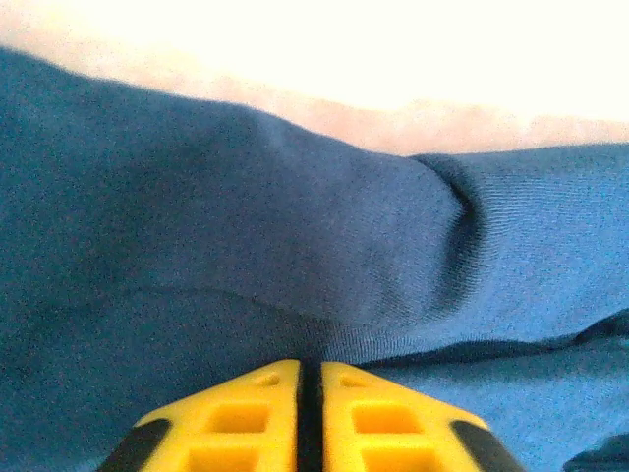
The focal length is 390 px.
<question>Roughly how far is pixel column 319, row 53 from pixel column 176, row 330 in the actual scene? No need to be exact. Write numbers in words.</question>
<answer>Three inches</answer>
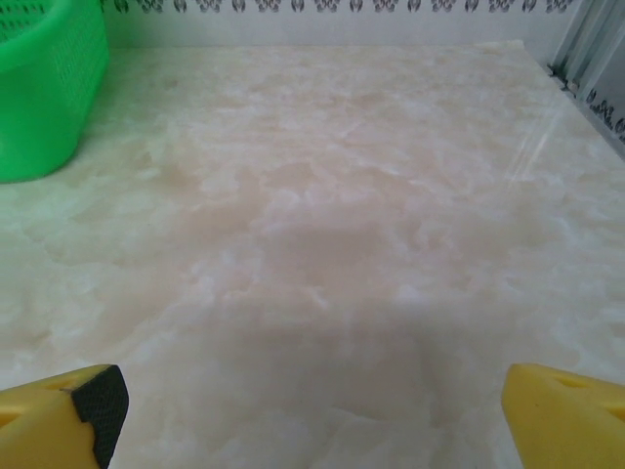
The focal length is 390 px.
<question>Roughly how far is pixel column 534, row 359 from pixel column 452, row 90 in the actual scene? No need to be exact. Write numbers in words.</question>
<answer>Ten inches</answer>
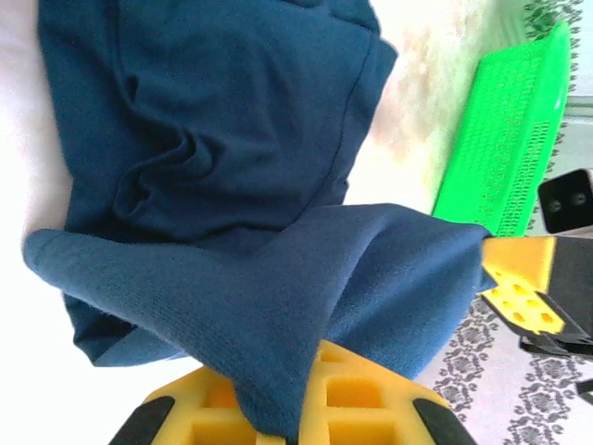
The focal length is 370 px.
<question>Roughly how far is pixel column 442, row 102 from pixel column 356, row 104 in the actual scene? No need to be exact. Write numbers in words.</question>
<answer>Nine inches</answer>
